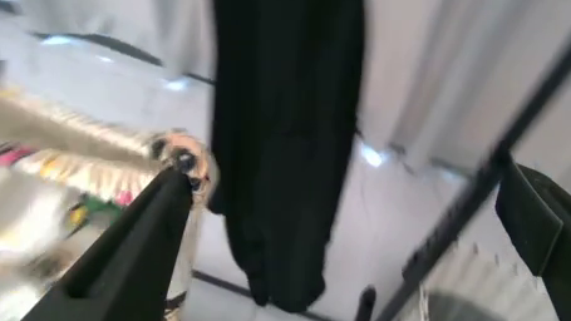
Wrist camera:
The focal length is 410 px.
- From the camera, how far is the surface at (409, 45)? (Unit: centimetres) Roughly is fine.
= 119
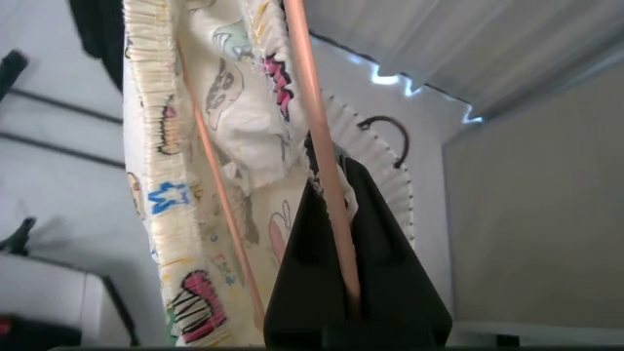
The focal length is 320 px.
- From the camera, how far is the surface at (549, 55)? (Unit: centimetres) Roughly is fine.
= 129
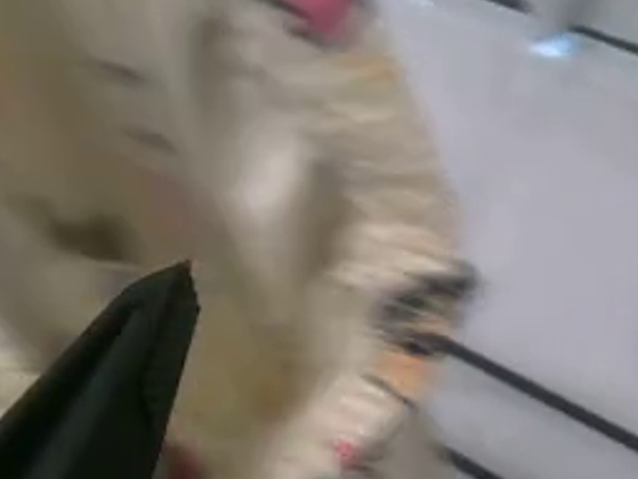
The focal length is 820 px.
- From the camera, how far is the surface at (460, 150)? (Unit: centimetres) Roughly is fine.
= 143
